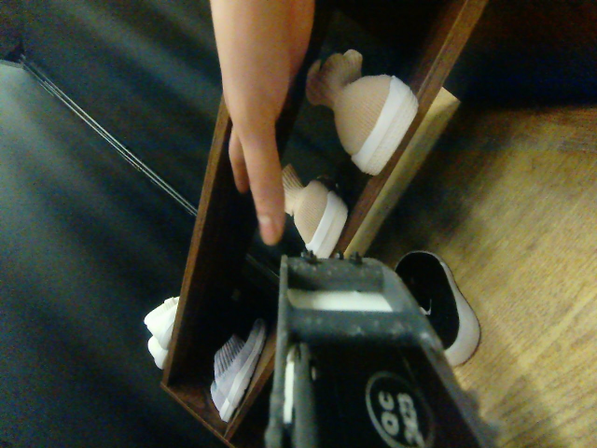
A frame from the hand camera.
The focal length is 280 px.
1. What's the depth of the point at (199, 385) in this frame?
0.36 m or so.
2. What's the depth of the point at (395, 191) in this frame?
0.47 m or so.
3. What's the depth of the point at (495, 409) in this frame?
0.15 m or so.
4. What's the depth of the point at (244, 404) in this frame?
0.30 m or so.
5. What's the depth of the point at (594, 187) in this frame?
0.15 m or so.
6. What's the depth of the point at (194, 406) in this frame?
0.35 m or so.
